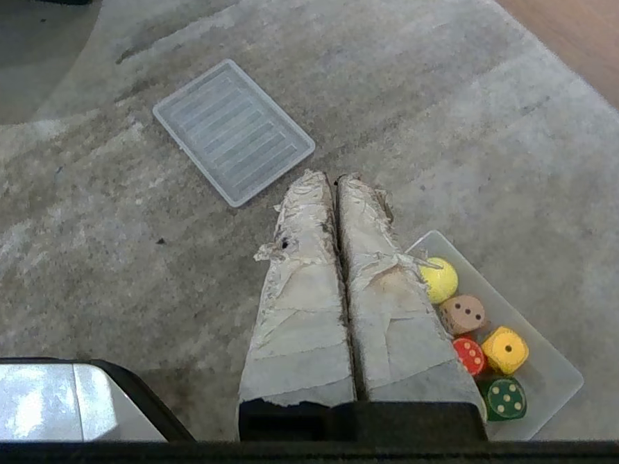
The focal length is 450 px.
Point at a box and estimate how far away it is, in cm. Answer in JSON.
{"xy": [547, 373], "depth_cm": 58.1}
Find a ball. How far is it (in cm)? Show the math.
Location: (439, 279)
Edges: (432, 257), (447, 298)
Apparent span = sqrt((447 - 432)**2 + (298 - 257)**2) = 44 px
Physical span ~ 6.0 cm
Distance from the camera = focal length * physical span / apparent span = 450 * 6.0 / 44 = 61.4 cm
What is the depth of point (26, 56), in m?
0.928
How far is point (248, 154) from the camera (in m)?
0.789
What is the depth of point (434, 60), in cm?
84.7
